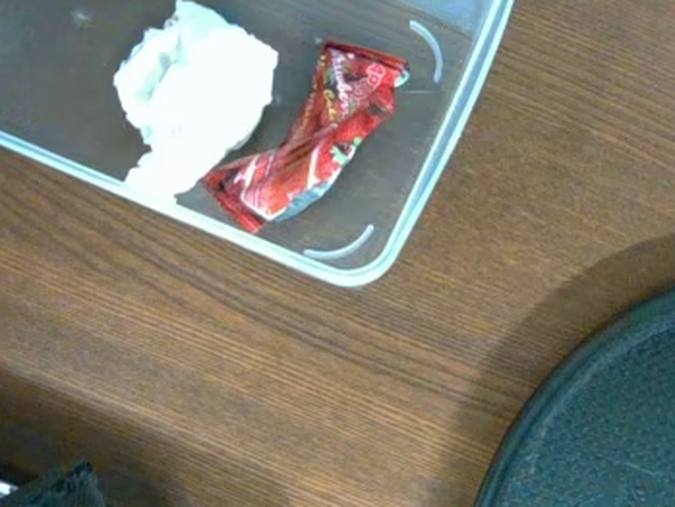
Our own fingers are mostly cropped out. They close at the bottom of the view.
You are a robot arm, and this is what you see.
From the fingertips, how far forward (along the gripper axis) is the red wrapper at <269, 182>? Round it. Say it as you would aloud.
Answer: twenty-one centimetres
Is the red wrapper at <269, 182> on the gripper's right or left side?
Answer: left
